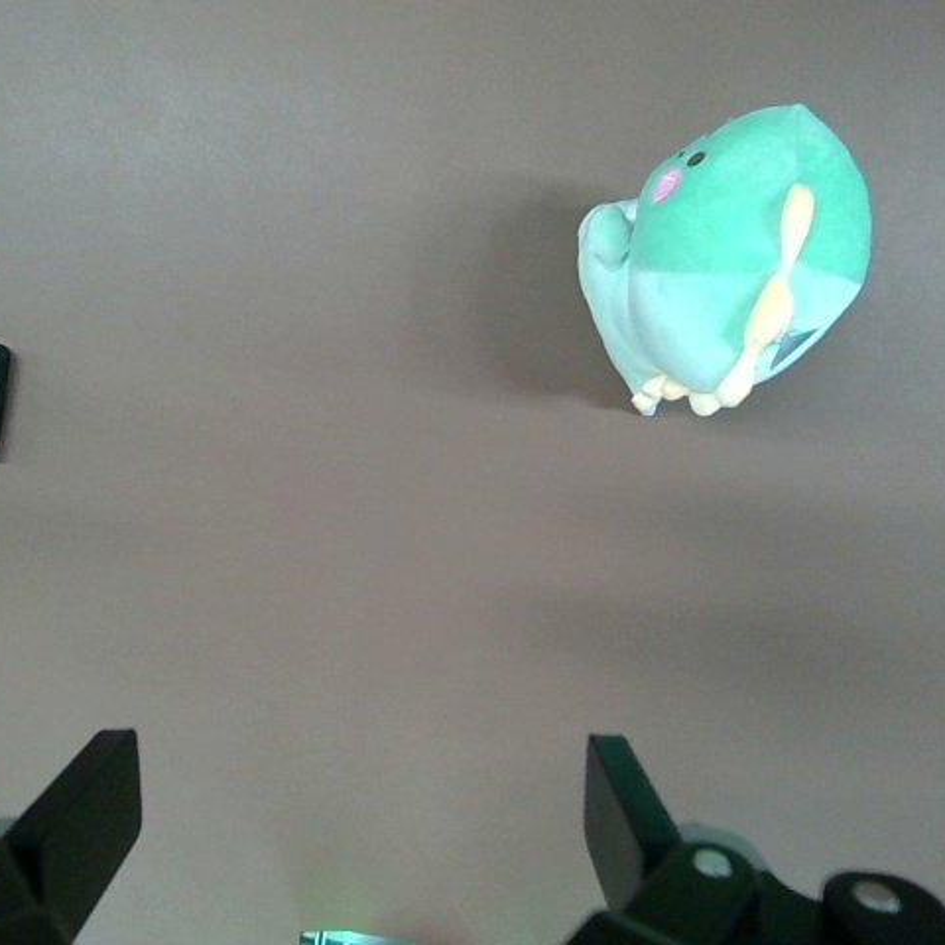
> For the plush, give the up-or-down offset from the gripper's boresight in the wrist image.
Up by 0.127 meters.
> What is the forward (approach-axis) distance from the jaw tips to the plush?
~0.184 meters.
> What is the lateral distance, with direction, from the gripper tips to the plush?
Right by 0.142 meters.
